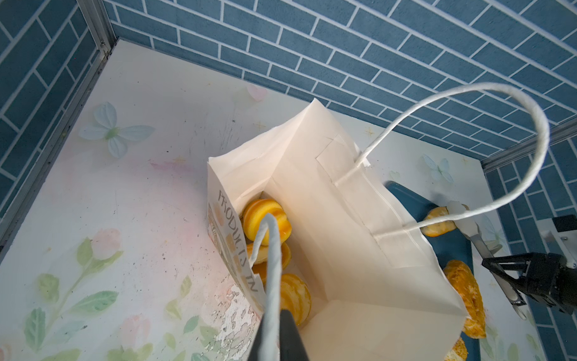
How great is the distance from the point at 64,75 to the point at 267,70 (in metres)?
0.420

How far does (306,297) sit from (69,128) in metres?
0.492

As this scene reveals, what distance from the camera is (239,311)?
33.8 centimetres

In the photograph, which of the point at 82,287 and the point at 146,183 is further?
the point at 146,183

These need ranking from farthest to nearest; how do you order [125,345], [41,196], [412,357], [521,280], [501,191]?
[501,191] > [521,280] > [41,196] > [125,345] > [412,357]

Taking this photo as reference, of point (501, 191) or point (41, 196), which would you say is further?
point (501, 191)

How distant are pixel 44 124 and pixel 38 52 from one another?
11.1 centimetres

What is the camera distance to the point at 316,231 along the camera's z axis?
0.282m

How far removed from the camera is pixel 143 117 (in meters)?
0.419

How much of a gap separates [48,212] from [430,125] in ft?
2.998

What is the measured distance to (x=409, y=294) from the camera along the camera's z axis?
194 millimetres

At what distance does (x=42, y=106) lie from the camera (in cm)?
36.6

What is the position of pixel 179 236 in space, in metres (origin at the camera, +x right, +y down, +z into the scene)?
(-0.191, 0.091, 0.352)

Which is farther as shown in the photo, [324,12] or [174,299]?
[324,12]

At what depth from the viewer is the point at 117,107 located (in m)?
0.410

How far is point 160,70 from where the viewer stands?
1.573 ft

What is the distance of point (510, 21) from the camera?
17.79 inches

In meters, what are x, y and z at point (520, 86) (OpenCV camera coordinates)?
(0.553, -0.209, 0.564)

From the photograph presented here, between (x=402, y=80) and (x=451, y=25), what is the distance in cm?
12.3

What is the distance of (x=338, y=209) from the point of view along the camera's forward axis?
0.226 metres

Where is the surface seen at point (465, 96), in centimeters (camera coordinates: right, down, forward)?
(45.7, -20.0, 59.8)

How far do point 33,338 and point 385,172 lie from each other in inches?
28.42

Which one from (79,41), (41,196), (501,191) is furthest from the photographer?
(501,191)
